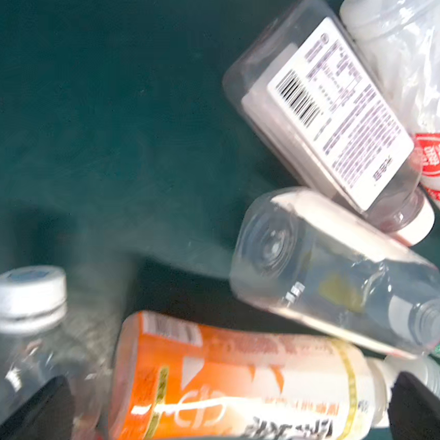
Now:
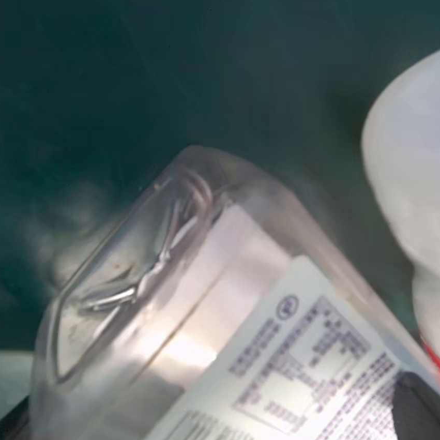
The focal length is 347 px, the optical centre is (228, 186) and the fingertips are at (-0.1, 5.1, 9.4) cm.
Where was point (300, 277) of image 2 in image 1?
[328, 26]
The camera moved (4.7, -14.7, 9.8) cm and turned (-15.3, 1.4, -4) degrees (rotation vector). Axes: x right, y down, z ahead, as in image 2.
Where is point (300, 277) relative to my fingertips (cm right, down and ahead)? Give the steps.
Match in image 1: (328, 26)
Lens distortion: small, but non-square pixels can throw off triangulation
Depth ≈ 7.2 cm
Right of the camera ≈ 1.5 cm
Down from the camera ≈ 1.7 cm
Offset = (right, down, depth) − fingertips = (1.5, 1.7, 7.2) − (-0.1, 5.1, 9.4) = (1.6, -3.4, -2.2) cm
Between the fingers? no
